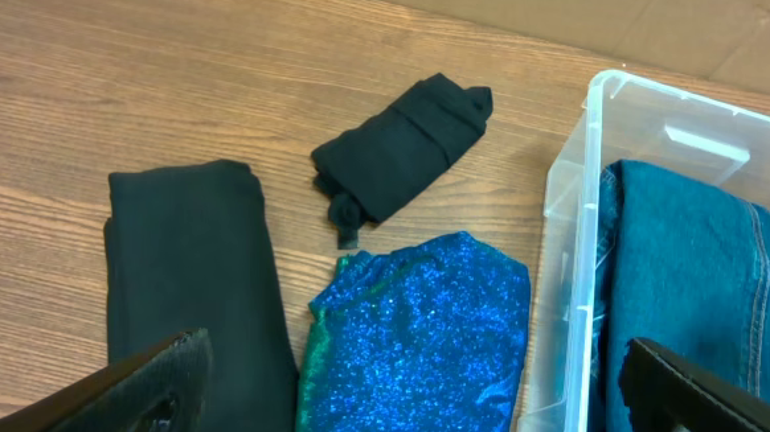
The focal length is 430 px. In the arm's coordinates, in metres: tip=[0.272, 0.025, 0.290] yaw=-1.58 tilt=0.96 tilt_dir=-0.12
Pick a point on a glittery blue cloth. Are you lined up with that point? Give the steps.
Glittery blue cloth: at (417, 345)
Where the gripper would land if lowered vertically: (359, 403)
Error right in the picture ≈ 0.041 m
Error up in the picture ≈ 0.040 m
Picture right, in the arm's axes = (cos(yaw), sin(yaw)) = (cos(-1.58), sin(-1.58)) = (-0.009, -1.000)
Picture up, in the arm's axes = (-sin(yaw), cos(yaw)) = (1.000, -0.009)
Move = error right × picture right + error up × picture up = 0.041 × (-0.009, -1.000) + 0.040 × (1.000, -0.009) = (0.040, -0.041) m
Goal = tip + move = (0.272, 0.025) + (0.040, -0.041) = (0.312, -0.016) m
Length of the move = √(0.040² + (-0.041)²) = 0.057 m
Lined up (within 0.02 m)? 0.057 ≥ 0.02, so no
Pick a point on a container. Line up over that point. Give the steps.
Container: at (648, 122)
Where the gripper would land if lowered vertically: (359, 403)
Error right in the picture ≈ 0.264 m
Error up in the picture ≈ 0.252 m
Picture right, in the arm's axes = (cos(yaw), sin(yaw)) = (cos(-1.58), sin(-1.58)) = (-0.009, -1.000)
Picture up, in the arm's axes = (-sin(yaw), cos(yaw)) = (1.000, -0.009)
Move = error right × picture right + error up × picture up = 0.264 × (-0.009, -1.000) + 0.252 × (1.000, -0.009) = (0.250, -0.266) m
Goal = tip + move = (0.272, 0.025) + (0.250, -0.266) = (0.522, -0.241) m
Length of the move = √(0.250² + (-0.266)²) = 0.365 m
Lined up before the move (within 0.02 m)? 0.365 ≥ 0.02, so no
